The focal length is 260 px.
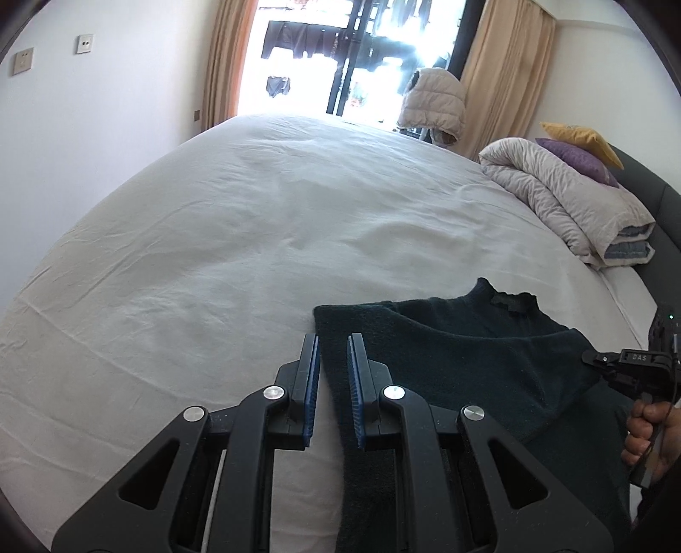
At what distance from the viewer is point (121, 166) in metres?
1.00

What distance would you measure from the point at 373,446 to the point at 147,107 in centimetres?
181.1

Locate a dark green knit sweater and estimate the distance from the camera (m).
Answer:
(477, 362), 0.221 m

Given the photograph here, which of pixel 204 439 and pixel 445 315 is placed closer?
pixel 204 439

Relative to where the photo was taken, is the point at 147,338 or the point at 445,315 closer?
the point at 147,338

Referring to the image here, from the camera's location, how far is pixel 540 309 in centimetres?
34.9

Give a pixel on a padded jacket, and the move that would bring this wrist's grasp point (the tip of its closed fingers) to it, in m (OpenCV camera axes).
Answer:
(434, 102), offset (0.801, -1.397, 1.529)

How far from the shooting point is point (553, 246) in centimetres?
64.2

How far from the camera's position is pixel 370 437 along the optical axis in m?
0.07

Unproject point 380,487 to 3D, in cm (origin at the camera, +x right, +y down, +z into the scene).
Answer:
(3.0, 13.5, 12.7)

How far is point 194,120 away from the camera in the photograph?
1.68m

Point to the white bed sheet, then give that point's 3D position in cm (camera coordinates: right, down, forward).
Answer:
[238, 238], at (-10.9, -4.2, 29.1)

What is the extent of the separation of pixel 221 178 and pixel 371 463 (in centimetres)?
43.3

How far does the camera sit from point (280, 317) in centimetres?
22.4

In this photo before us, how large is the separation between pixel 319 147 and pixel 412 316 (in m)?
0.57

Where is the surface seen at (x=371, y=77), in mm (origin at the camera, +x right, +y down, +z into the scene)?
(446, -2316, 2447)

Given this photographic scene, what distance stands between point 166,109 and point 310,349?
6.425 feet

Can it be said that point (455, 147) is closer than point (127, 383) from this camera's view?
No

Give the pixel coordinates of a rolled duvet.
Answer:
[570,200]

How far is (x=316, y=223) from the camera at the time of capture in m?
0.36

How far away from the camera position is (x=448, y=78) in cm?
154.7
